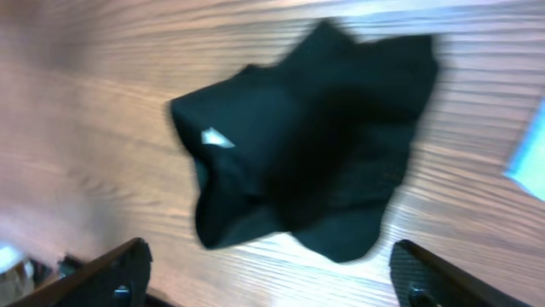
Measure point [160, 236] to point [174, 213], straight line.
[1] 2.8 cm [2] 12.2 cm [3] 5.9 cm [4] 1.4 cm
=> 3
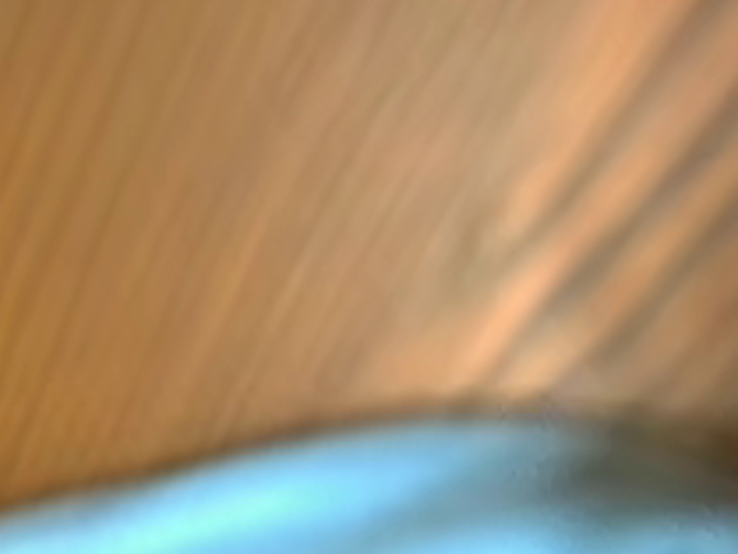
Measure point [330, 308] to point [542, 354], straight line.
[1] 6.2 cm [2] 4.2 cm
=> 2
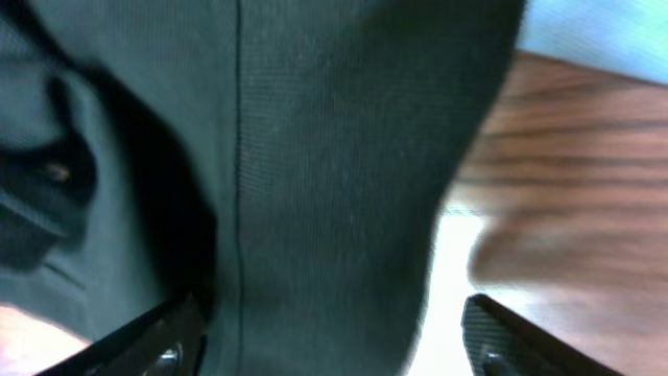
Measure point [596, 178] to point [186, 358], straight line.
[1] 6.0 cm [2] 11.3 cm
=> 2
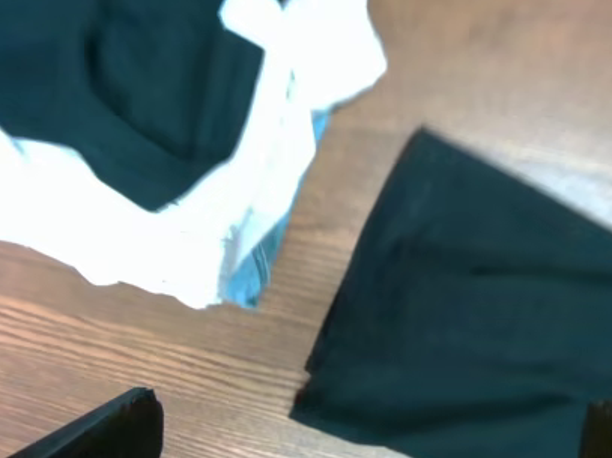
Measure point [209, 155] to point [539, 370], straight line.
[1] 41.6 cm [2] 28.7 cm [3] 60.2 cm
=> 2
